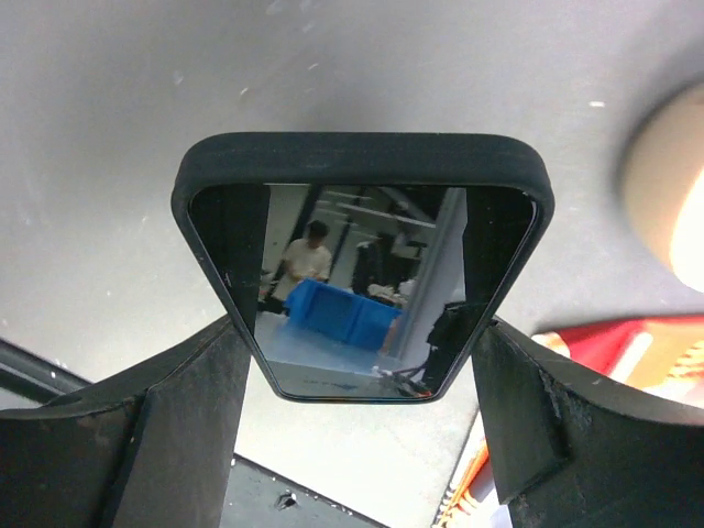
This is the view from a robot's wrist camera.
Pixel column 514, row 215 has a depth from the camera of 8.3 centimeters.
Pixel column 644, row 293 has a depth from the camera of 32.4 centimeters.
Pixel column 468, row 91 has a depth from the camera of 19.5 centimeters.
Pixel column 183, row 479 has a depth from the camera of 9.0 centimeters.
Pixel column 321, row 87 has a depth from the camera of 17.4 centimeters.
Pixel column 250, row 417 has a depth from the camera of 25.5 centimeters.
